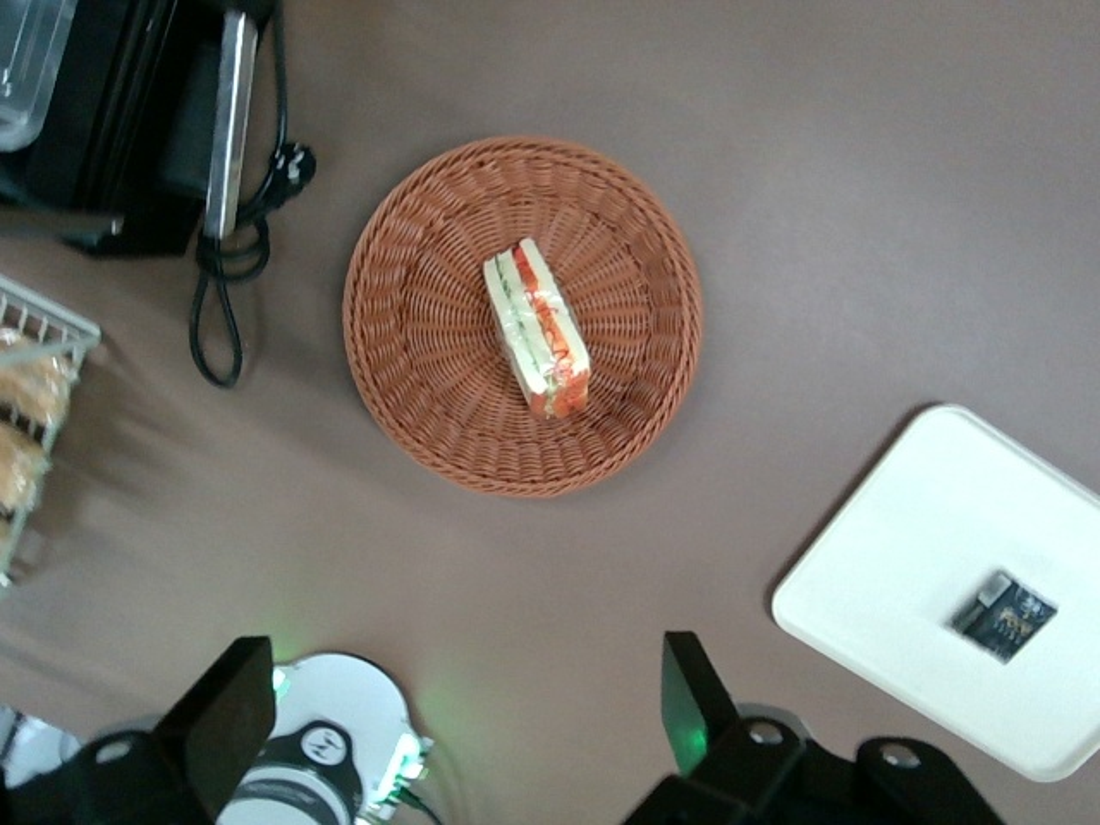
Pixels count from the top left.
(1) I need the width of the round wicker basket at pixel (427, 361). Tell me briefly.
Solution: It's about 0.289 m across.
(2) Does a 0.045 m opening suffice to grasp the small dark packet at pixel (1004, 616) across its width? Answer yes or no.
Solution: no
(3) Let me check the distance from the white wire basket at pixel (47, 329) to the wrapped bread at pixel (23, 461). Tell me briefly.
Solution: My estimate is 0.124 m.
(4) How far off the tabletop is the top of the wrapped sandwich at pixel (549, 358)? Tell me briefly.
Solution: Its top is 0.130 m up.
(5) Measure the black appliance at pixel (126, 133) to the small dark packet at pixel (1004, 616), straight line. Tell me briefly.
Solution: Looks like 0.841 m.
